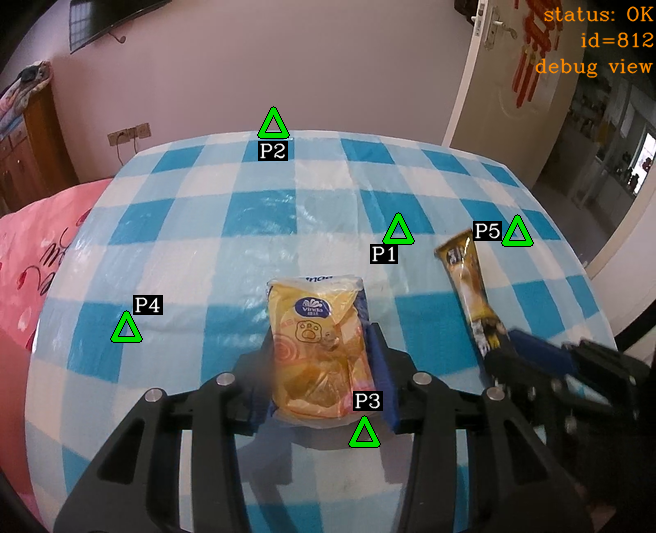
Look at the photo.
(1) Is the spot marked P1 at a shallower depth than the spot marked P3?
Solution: no
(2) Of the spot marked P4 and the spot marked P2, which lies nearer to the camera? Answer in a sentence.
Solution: Between the spot marked P4 and the spot marked P2, the one closer to the camera is the spot marked P4.
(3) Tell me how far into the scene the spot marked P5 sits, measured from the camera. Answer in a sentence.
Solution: Judging by eye, the spot marked P5 is 0.218 meters from the camera.
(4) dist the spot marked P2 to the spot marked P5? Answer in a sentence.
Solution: The real-world distance between the spot marked P2 and the spot marked P5 is approximately 1.236 meters.
